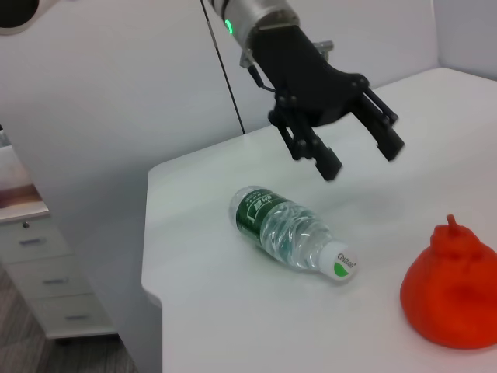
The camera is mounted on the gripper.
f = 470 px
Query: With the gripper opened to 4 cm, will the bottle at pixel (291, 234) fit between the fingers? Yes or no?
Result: no
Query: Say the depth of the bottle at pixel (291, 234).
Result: That's 445 mm.
